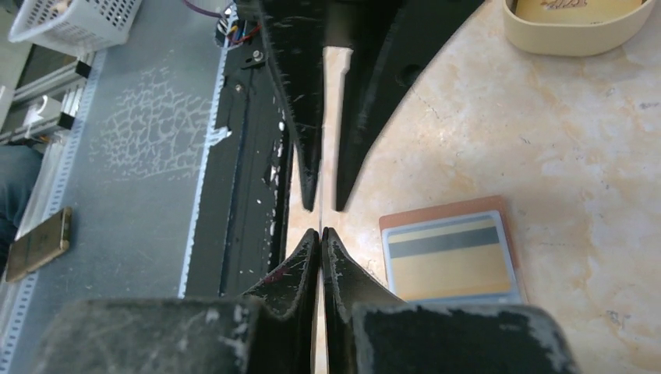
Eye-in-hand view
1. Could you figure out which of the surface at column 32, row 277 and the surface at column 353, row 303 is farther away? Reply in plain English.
Between the surface at column 32, row 277 and the surface at column 353, row 303, the one lying at greater depth is the surface at column 32, row 277.
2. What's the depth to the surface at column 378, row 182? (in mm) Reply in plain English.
Measured from the camera, the surface at column 378, row 182 is 326 millimeters away.
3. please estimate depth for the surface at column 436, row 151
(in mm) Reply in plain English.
The surface at column 436, row 151 sits 308 millimeters from the camera.
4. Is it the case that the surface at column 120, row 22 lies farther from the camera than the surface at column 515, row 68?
yes
